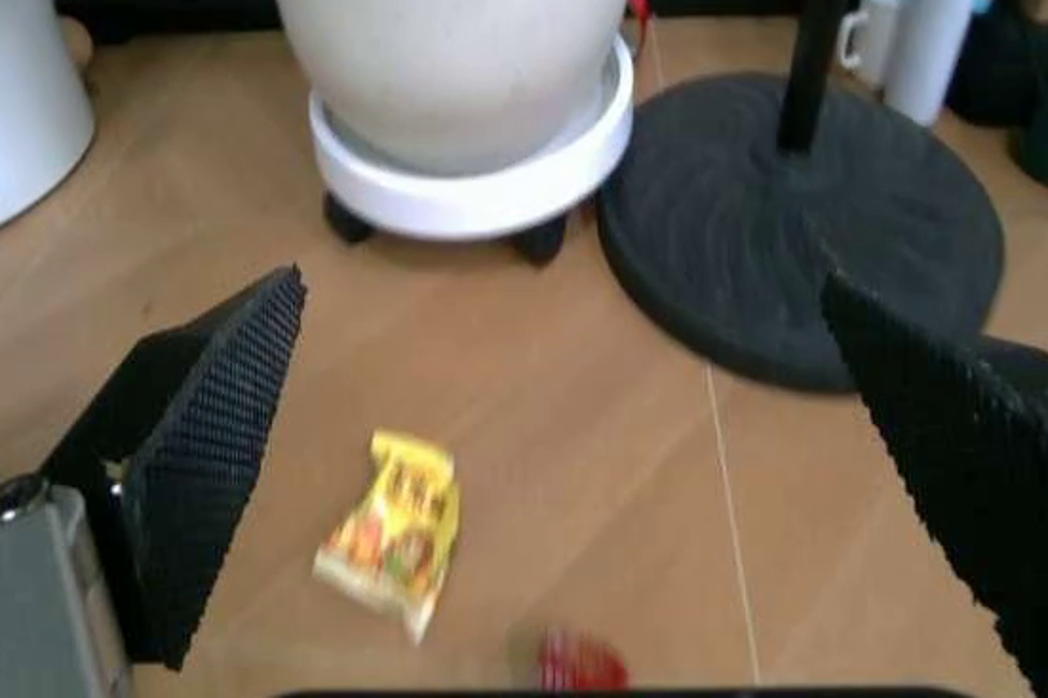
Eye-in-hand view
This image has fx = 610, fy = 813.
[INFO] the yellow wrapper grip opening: 8.8cm.
